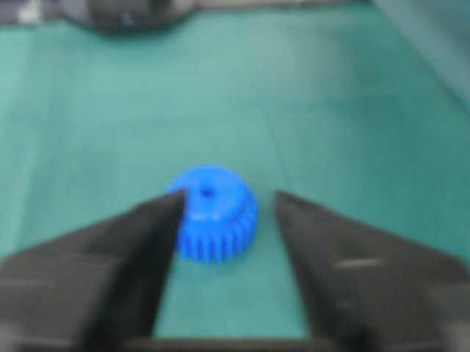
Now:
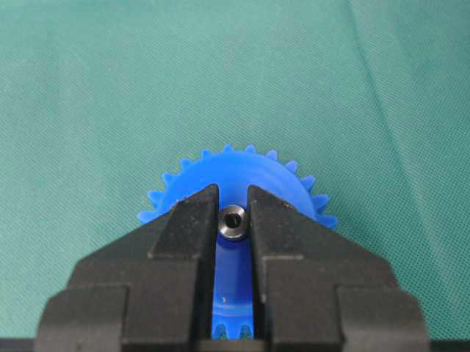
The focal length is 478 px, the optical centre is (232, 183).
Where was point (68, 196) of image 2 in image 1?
[123, 202]
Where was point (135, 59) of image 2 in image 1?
[159, 145]
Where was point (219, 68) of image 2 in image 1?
[203, 149]
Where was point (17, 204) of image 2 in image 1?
[96, 205]
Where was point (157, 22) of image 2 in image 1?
[171, 129]
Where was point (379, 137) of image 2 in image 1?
[284, 178]
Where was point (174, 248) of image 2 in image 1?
on the gripper
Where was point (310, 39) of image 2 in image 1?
[250, 137]
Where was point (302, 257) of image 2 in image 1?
on the gripper
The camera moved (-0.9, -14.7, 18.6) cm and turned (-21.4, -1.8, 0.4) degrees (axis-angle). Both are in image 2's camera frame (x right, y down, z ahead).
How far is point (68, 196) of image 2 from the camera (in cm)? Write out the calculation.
Match in image 1: (123, 202)
Lens distortion: small
Without the rotation = (123, 202) rotated by (21.4, 1.8, -0.4) degrees = (133, 19)
Shift in y = 19 - 196 = -177 px
Pixels from centre = 19 - 183 = -164 px
Depth = (focal length * move down - pixels from centre * move ahead) / shift = (478 * (-14.7) - (-164) * 18.6) / (-177) = (-7026.6 - (-3050.4)) / (-177) = -3976.2 / (-177) = 22.5 cm
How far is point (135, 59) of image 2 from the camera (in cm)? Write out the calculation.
Match in image 1: (159, 145)
Lens distortion: small
Without the rotation = (159, 145) rotated by (21.4, 1.8, -0.4) degrees = (166, -48)
Shift in y = -48 - 59 = -107 px
Pixels from centre = -48 - 183 = -231 px
Depth = (focal length * move down - pixels from centre * move ahead) / shift = (478 * (-14.7) - (-231) * 18.6) / (-107) = (-7026.6 - (-4296.6)) / (-107) = -2730 / (-107) = 25.5 cm
